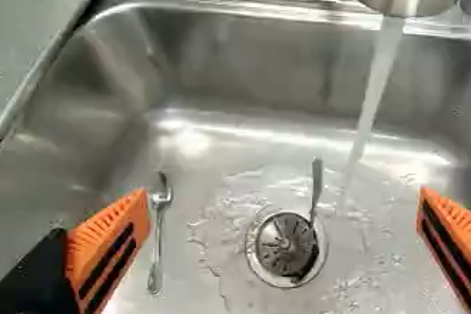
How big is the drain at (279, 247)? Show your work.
True size ≈ 11.1 cm
Opposite edges: (246, 236), (322, 262)
Size in pixels = √((322 - 246)² + (262 - 236)²) = 80 px
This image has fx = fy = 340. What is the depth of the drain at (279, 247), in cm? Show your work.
Distance from the camera = focal length · true size / size in pixels = 340 · 11.1 / 80 = 47.2 cm
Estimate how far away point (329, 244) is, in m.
0.477
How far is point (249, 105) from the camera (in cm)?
52.1
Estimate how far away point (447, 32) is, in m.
0.382
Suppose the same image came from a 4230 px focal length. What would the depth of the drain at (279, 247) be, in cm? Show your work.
Distance from the camera = focal length · true size / size in pixels = 4230 · 11.1 / 80 = 586.9 cm
